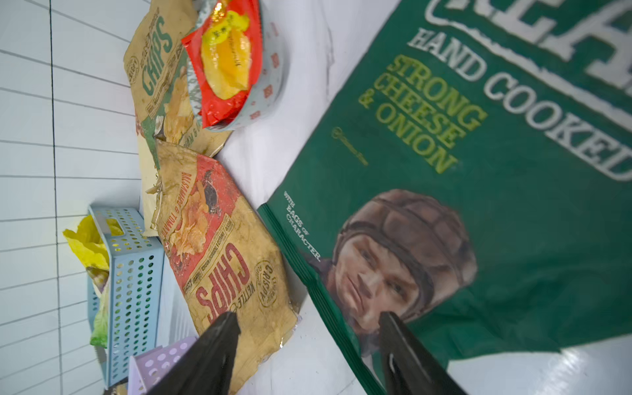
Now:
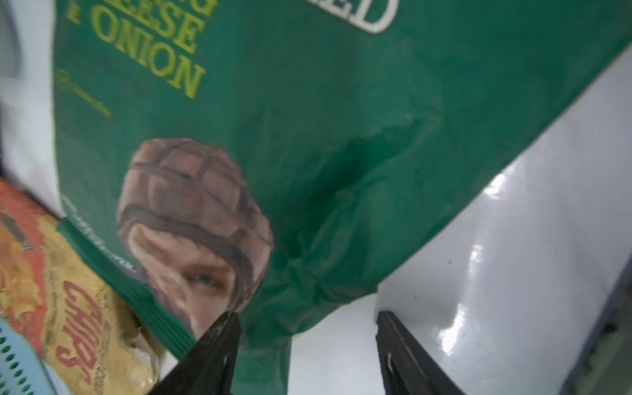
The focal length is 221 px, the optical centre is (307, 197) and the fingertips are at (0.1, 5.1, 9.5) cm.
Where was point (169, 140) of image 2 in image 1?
[417, 194]
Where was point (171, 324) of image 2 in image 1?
[329, 307]
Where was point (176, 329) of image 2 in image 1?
[331, 312]
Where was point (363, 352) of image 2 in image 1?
out of view
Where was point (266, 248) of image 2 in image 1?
[455, 285]
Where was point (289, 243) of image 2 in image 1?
[481, 289]
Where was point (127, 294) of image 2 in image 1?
[299, 273]
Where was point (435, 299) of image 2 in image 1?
out of view
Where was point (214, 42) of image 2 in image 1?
[470, 146]
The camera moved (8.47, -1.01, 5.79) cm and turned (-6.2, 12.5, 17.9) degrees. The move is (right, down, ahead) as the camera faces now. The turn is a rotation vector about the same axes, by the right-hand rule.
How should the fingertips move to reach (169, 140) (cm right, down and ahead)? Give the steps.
Match in image 1: (417, 194)
Lens distortion: small
Corrected for the turn = (417, 194) rotated by (6.2, -12.5, -17.9) degrees = (354, 147)
Disparity in x = 354 - 169 = 185 px
Pixels from centre = 354 - 307 = 47 px
Depth = (focal length · move right - pixels from centre · move ahead) / disparity = (221 · 8.47 - 47 · 5.79) / 185 = (1871.87 - 272.13) / 185 = 1599.74 / 185 = 8.6 cm
Right of the camera = (x - centre x) · depth / focal length = (169 - 307) · 8.6 / 221 = -5.4 cm
Down from the camera = (y - centre y) · depth / focal length = (140 - 197) · 8.6 / 221 = -2.2 cm
From the fingertips = (right, down, depth) - fingertips = (-5.4, -2.2, 8.6) - (0.1, 5.1, 9.5) = (-5.5, -7.3, -0.9) cm
Between the fingers? no
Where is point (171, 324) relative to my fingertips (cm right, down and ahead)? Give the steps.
Match in image 1: (329, 307)
Lens distortion: small
Corrected for the turn = (329, 307) rotated by (6.2, -12.5, -17.9) degrees = (309, 274)
Disparity in x = 309 - 171 = 138 px
Pixels from centre = 309 - 307 = 2 px
Depth = (focal length · move right - pixels from centre · move ahead) / disparity = (221 · 8.47 - 2 · 5.79) / 138 = (1871.87 - 11.58) / 138 = 1860.29 / 138 = 13.5 cm
Right of the camera ≈ -8.3 cm
Down from the camera ≈ 7.3 cm
From the fingertips = (right, down, depth) - fingertips = (-8.3, 7.3, 13.5) - (0.1, 5.1, 9.5) = (-8.4, 2.2, 4.0) cm
Between the fingers? no
